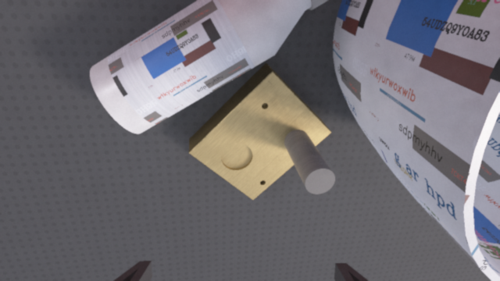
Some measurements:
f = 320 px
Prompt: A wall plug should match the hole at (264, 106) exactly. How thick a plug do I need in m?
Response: 0.005

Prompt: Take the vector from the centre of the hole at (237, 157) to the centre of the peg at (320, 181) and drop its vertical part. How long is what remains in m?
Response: 0.054

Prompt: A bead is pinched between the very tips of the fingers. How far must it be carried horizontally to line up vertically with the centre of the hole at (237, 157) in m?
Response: 0.061

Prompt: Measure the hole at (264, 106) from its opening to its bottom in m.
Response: 0.007

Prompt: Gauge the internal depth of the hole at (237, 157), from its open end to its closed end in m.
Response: 0.003

